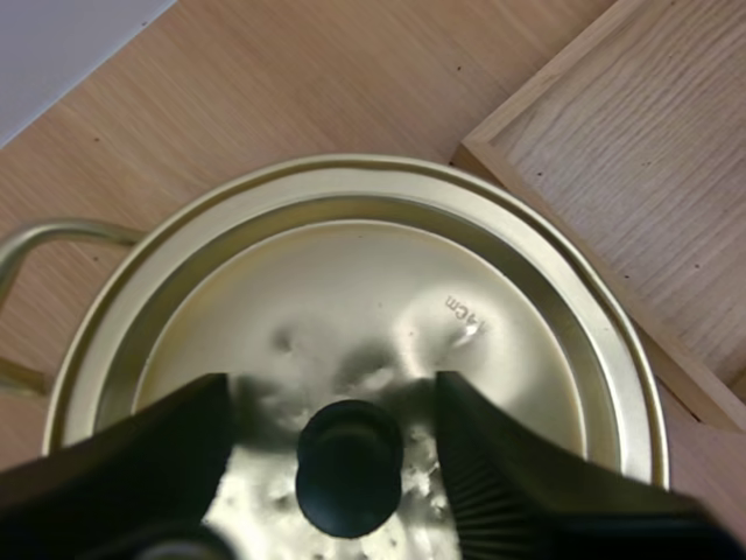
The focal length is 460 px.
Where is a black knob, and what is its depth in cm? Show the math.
Location: (350, 471)
Endpoints: (346, 538), (352, 399)
Size in the image = sqrt((352 - 346)**2 + (538 - 399)**2) = 139 px
True size ~ 3.2 cm
Depth = focal length * true size / size in the image = 460 * 3.2 / 139 = 10.6 cm
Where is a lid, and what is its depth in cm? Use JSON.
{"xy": [385, 292], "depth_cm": 13.3}
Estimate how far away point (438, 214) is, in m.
0.134
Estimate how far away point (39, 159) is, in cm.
20.7
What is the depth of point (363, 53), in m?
0.213
